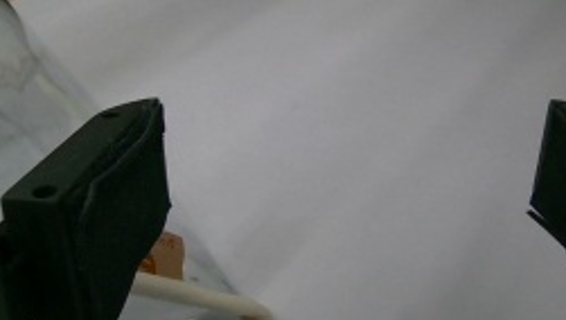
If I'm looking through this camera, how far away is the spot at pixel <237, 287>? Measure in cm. 16.6 cm
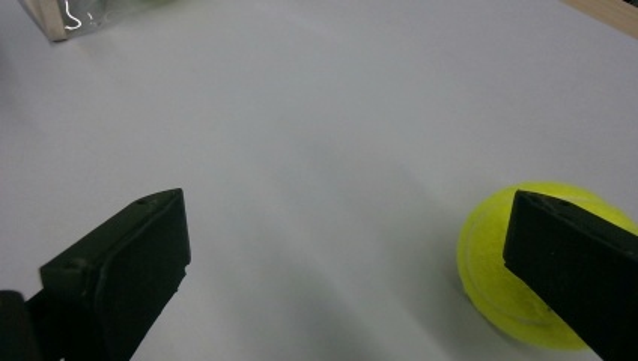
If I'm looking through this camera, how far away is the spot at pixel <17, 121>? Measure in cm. 20.7 cm
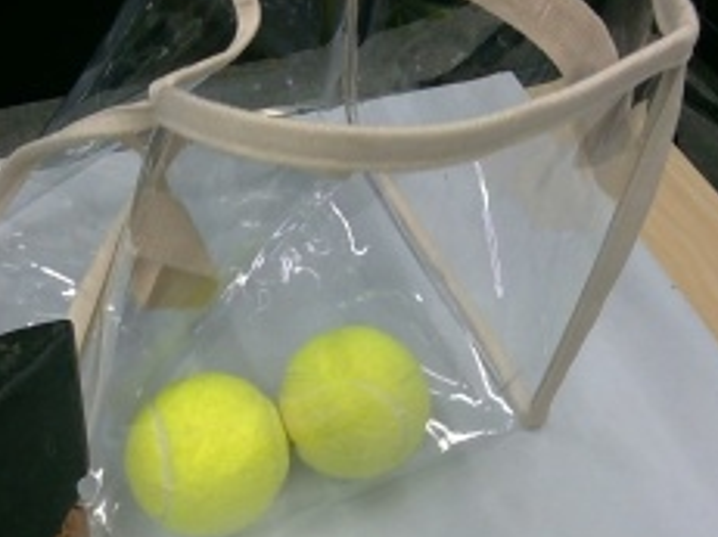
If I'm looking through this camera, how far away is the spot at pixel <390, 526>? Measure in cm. 30.0 cm
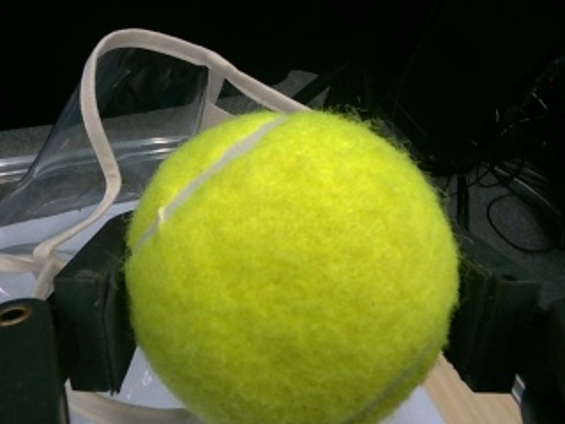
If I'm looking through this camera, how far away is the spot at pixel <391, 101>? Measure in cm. 160.8 cm
